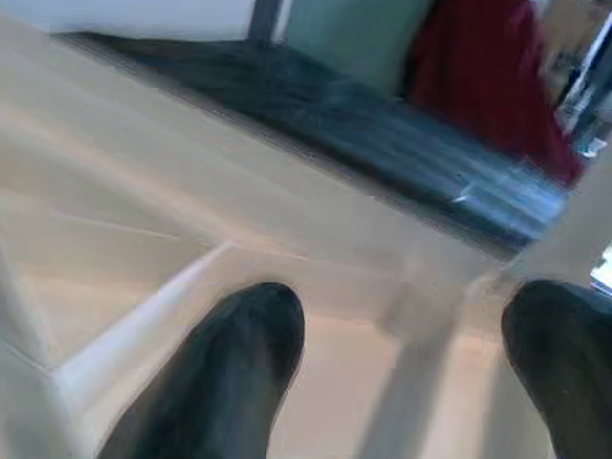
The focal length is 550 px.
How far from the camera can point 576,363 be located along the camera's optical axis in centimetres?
7.2

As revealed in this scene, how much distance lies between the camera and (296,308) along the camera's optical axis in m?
0.098

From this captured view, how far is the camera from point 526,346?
87 millimetres

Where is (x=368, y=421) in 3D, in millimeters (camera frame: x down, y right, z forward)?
(63, 20, 175)

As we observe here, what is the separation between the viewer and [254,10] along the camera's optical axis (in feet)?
2.677

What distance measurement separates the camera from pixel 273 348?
3.36 inches

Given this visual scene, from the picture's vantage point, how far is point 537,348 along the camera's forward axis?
0.084 meters

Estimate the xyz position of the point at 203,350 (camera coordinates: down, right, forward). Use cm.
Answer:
(1.6, -1.3, 7.2)

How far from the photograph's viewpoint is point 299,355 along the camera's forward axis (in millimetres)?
100

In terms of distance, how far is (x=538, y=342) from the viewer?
0.083 meters

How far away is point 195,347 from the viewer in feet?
0.238

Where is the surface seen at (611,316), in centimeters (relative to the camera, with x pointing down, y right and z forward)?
(1.2, 4.2, 7.1)
